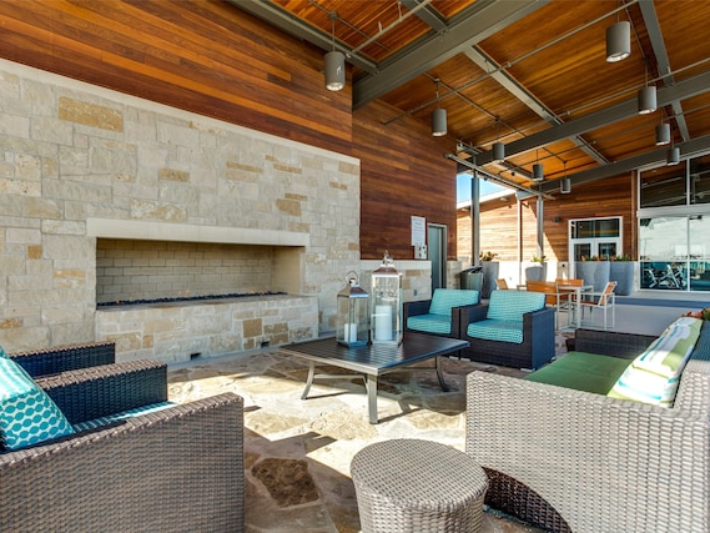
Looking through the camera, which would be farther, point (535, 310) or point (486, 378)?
point (535, 310)

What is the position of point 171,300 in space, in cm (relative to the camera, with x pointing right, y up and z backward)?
(-214, -39, -469)

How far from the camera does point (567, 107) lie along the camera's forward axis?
8.41 metres

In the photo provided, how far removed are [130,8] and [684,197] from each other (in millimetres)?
14719

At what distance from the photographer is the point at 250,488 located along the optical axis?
197 centimetres

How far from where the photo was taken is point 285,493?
6.35 feet

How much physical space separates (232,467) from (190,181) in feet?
11.9

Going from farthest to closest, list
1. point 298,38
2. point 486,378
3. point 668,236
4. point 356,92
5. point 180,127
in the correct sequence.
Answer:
point 668,236 → point 356,92 → point 298,38 → point 180,127 → point 486,378

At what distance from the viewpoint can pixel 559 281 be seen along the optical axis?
309 inches

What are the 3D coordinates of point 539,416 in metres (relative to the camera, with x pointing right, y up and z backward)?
(0.74, -0.60, -1.65)

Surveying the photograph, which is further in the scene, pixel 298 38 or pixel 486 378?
pixel 298 38

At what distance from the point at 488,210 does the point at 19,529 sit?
16.3 meters

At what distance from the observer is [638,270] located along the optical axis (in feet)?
43.3

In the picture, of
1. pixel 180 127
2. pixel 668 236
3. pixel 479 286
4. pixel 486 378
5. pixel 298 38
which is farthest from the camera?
pixel 668 236

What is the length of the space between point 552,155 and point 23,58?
11.8m

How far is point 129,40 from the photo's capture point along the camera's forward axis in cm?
402

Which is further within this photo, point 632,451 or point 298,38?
point 298,38

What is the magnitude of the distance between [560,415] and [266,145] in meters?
4.57

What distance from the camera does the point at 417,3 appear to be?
4.84m

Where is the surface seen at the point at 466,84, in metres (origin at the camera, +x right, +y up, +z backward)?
(1.84, 3.03, -6.83)

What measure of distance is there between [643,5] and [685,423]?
583 cm

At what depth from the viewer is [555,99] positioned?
799 centimetres

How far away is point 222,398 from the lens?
5.06 ft
